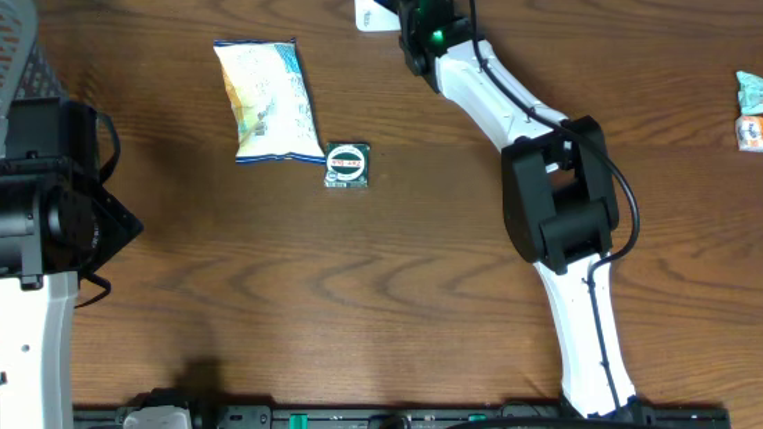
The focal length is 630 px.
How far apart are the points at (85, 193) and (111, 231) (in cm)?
11.1
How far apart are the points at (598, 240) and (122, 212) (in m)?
0.454
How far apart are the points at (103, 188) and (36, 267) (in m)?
0.235
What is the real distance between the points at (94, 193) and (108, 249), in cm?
6.4
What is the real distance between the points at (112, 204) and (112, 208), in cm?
0.4
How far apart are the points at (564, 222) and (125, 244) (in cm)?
40.4
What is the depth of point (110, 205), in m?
0.594
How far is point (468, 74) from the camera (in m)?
0.674
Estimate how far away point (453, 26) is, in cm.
73.8
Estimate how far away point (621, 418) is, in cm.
67.7
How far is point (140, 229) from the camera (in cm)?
60.0
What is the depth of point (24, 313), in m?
0.374
